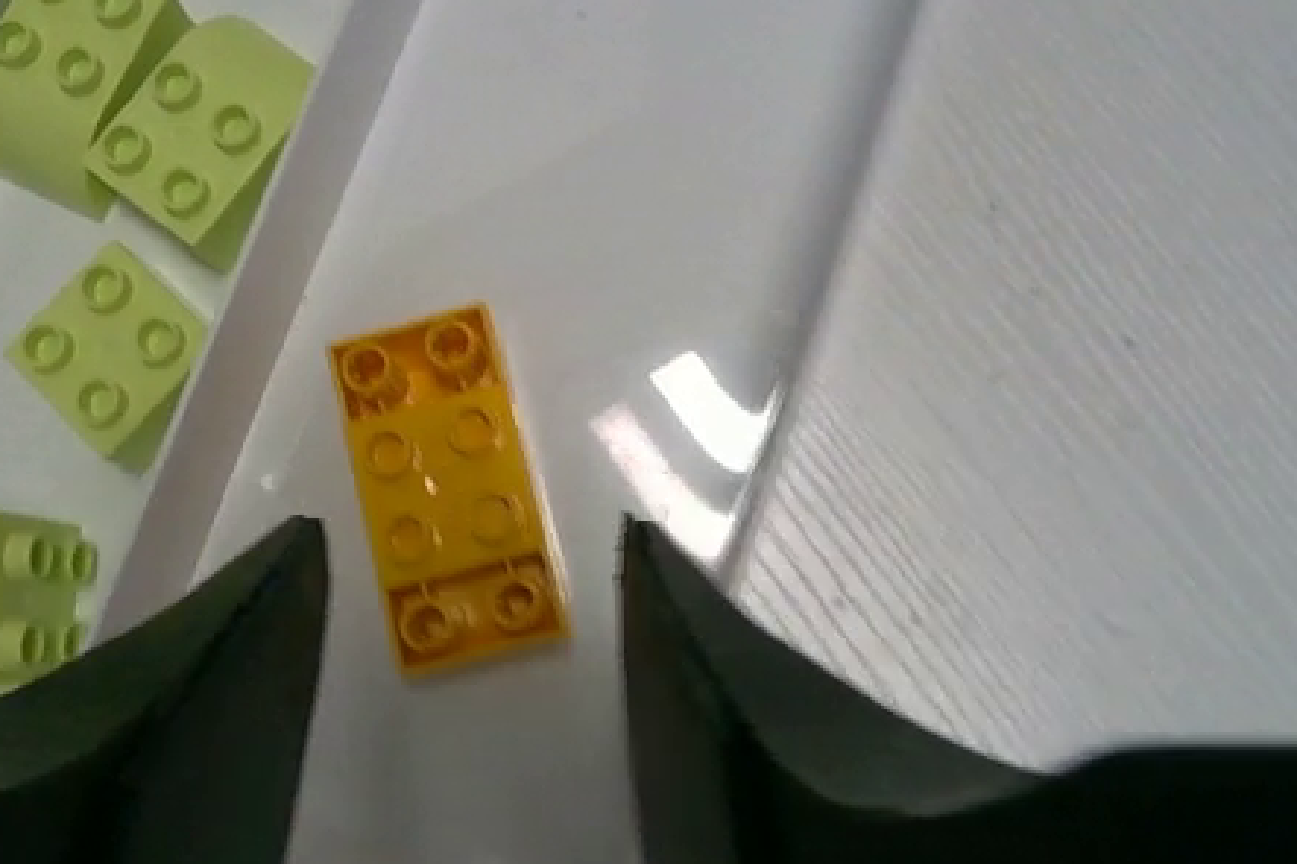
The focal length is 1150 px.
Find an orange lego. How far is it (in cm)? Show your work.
Position in the image: (437, 449)
Edge pixels: (401, 327), (489, 658)
Span in the image = √((489 − 401)² + (658 − 327)²) = 342 px
Real span ≈ 6.4 cm
Depth = focal length × real span ÷ span in the image = 1150 × 6.4 ÷ 342 = 21.5 cm
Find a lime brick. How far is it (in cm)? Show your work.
Position in the image: (188, 153)
Edge pixels: (152, 218), (282, 48)
Span in the image = √((282 − 152)² + (218 − 48)²) = 214 px
Real span ≈ 4.4 cm
Depth = focal length × real span ÷ span in the image = 1150 × 4.4 ÷ 214 = 23.6 cm
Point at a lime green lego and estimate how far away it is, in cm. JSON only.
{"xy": [86, 24], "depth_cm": 23.4}
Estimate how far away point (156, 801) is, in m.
0.075
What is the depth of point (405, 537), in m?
0.209
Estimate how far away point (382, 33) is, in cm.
24.1
